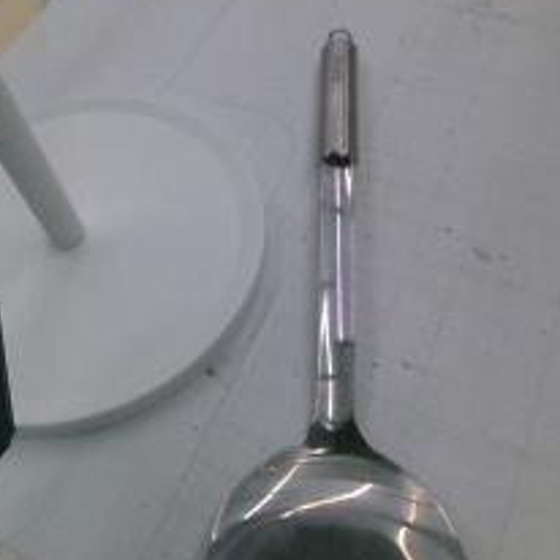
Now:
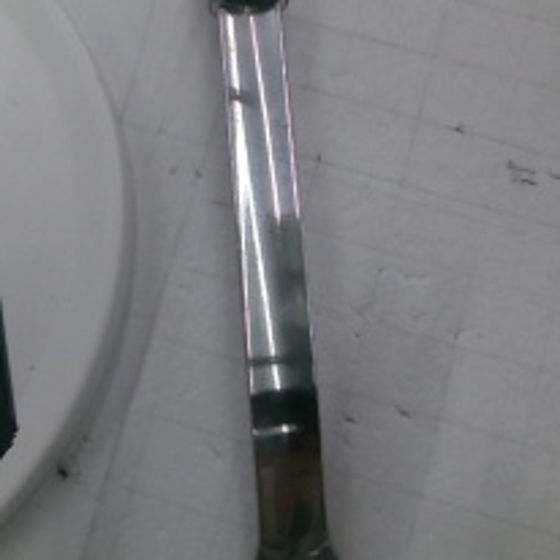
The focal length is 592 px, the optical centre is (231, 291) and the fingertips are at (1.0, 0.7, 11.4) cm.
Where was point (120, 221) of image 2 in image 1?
[261, 251]
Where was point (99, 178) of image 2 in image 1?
[253, 231]
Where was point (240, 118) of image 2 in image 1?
[328, 213]
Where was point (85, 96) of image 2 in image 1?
[252, 196]
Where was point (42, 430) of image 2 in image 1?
[198, 348]
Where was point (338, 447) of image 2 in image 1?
[365, 378]
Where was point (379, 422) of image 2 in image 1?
[390, 368]
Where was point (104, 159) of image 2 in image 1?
[257, 223]
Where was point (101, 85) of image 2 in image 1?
[260, 195]
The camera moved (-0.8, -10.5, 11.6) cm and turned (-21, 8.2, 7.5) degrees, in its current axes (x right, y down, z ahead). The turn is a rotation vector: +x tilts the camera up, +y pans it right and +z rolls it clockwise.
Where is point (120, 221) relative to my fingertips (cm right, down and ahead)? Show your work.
Match in image 1: (261, 251)
Lens distortion: small
Without the rotation = (261, 251) rotated by (21, -8.2, -7.5) degrees = (153, 18)
Shift in y = 18 − 221 = -203 px
Pixels from centre = 18 − 291 = -273 px
Depth = (focal length × move down − pixels from centre × move ahead) / shift = (592 × (-10.5) − (-273) × 11.6) / (-203) = (-6216 − (-3166.8)) / (-203) = -3049.2 / (-203) = 15.0 cm
Right of the camera = (x − centre x) × depth / focal length = (120 − 231) × 15.0 / 592 = -2.8 cm
Down from the camera = (y − centre y) × depth / focal length = (221 − 291) × 15.0 / 592 = -1.8 cm
Offset = (right, down, depth) − fingertips = (-2.8, -1.8, 15.0) − (1.0, 0.7, 11.4) = (-3.8, -2.5, 3.6) cm
Between the fingers? no
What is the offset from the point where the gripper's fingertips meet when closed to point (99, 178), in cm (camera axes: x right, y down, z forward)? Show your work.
Match in image 1: (253, 231)
Lens distortion: small
Without the rotation = (253, 231) rotated by (21, -8.2, -7.5) degrees = (140, -6)
Shift in y = -6 − 178 = -184 px
Pixels from centre = -6 − 291 = -297 px
Depth = (focal length × move down − pixels from centre × move ahead) / shift = (592 × (-10.5) − (-297) × 11.6) / (-184) = (-6216 − (-3445.2)) / (-184) = -2770.8 / (-184) = 15.1 cm
Right of the camera = (x − centre x) × depth / focal length = (99 − 231) × 15.1 / 592 = -3.4 cm
Down from the camera = (y − centre y) × depth / focal length = (178 − 291) × 15.1 / 592 = -2.9 cm
Offset = (right, down, depth) − fingertips = (-3.4, -2.9, 15.1) − (1.0, 0.7, 11.4) = (-4.4, -3.6, 3.7) cm
Between the fingers? no
